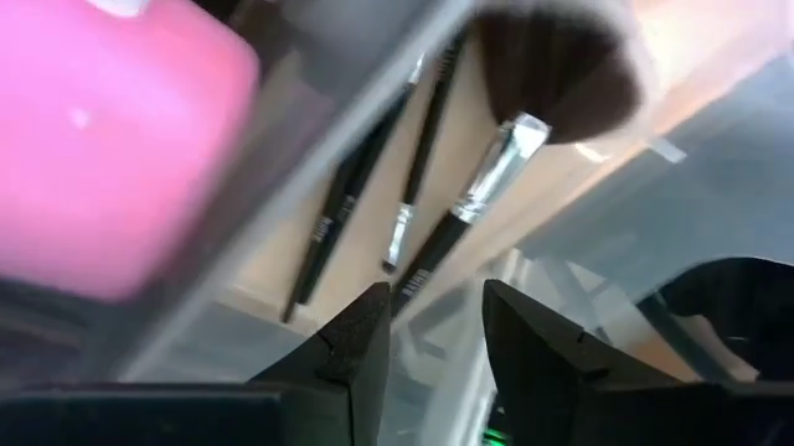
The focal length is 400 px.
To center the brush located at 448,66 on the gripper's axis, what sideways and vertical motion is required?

0.2 in to the right, 2.4 in up

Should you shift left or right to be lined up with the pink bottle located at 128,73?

left

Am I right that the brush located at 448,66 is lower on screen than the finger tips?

no

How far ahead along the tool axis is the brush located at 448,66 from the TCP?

1.5 in

